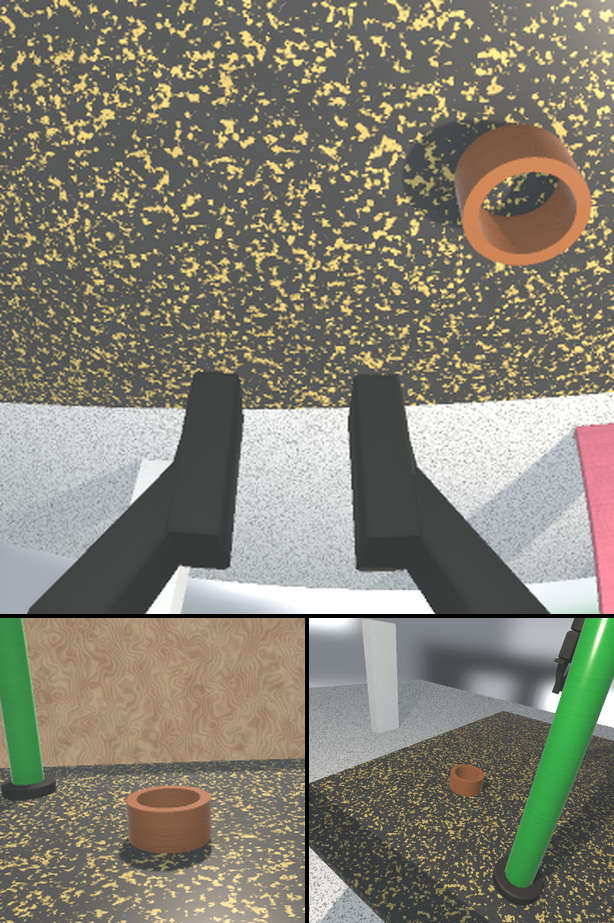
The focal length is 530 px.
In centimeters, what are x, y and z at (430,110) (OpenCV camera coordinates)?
(9.0, -14.2, 35.9)

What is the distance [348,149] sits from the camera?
39.1 centimetres

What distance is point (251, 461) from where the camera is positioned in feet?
7.747

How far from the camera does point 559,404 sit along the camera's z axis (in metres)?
1.827

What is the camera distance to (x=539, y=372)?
0.572 metres

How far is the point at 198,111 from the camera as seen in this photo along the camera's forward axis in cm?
37.6

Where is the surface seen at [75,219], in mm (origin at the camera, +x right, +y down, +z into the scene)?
(-218, -83, 464)

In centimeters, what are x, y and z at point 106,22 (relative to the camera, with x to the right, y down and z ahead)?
(-14.2, -20.4, 32.3)

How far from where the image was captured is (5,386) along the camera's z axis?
722 mm

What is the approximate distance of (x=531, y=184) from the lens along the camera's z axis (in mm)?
395

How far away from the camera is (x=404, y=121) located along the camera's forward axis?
0.369 metres

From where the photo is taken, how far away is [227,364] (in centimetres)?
61.1
